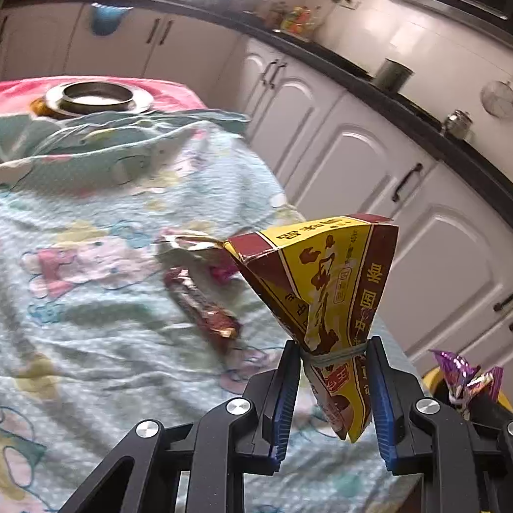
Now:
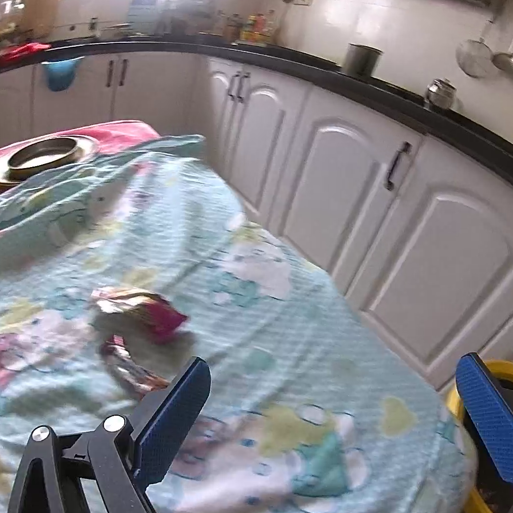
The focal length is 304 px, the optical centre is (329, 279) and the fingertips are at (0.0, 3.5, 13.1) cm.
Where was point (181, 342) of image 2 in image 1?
[234, 286]
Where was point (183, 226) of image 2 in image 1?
[235, 194]
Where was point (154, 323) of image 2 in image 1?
[218, 266]
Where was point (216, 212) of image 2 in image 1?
[261, 188]
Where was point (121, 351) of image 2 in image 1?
[189, 283]
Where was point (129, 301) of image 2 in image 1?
[197, 244]
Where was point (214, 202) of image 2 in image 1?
[260, 179]
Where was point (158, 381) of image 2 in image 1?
[223, 311]
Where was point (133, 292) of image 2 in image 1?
[202, 237]
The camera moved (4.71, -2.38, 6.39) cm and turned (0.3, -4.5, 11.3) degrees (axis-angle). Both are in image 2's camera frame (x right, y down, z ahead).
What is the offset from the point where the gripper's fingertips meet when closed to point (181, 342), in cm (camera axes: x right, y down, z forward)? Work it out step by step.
In image 1: (234, 286)
Lens distortion: too large to triangulate
Estimated depth: about 19.5 cm
Right of the camera: about -10.5 cm
Down from the camera: about 4.5 cm
From the fingertips = (right, down, depth) - fingertips = (-10.5, 4.5, 19.5) - (0.0, 3.5, 13.1) = (-10.5, 1.0, 6.4) cm
Would closing now pinch that exact spot? no
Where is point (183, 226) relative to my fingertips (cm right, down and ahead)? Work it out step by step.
In image 1: (235, 194)
Lens distortion: too large to triangulate
Estimated depth: about 27.7 cm
Right of the camera: about -14.7 cm
Down from the camera: about -5.3 cm
From the fingertips = (right, down, depth) - fingertips = (-14.7, -5.3, 27.7) - (0.0, 3.5, 13.1) = (-14.7, -8.8, 14.6) cm
Would closing now pinch that exact spot? no
